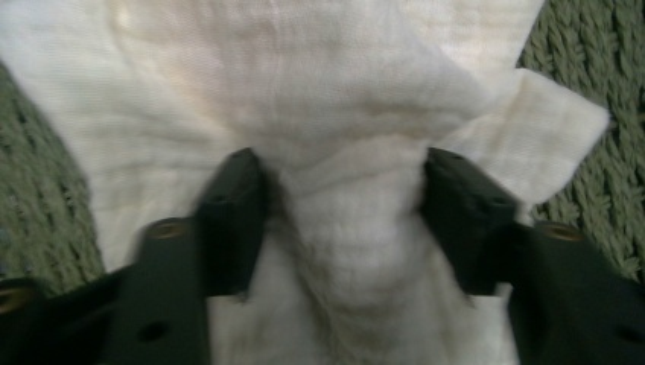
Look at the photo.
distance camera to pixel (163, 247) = 67 mm
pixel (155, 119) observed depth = 98 mm
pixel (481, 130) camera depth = 103 mm
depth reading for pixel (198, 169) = 103 mm
